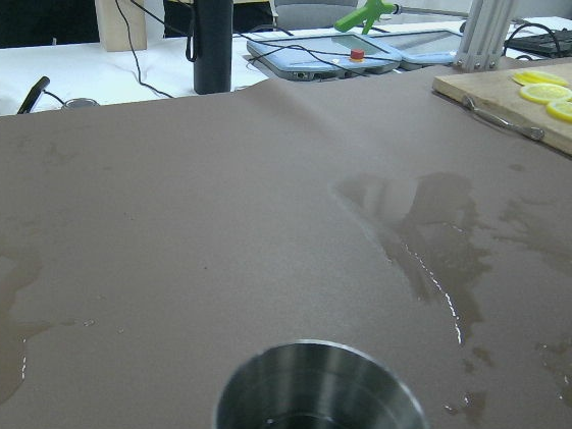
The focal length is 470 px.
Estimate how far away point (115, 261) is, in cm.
32.8
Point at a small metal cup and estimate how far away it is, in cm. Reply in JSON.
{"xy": [312, 415], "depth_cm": 12.9}
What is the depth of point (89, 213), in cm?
37.3
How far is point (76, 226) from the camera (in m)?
0.357
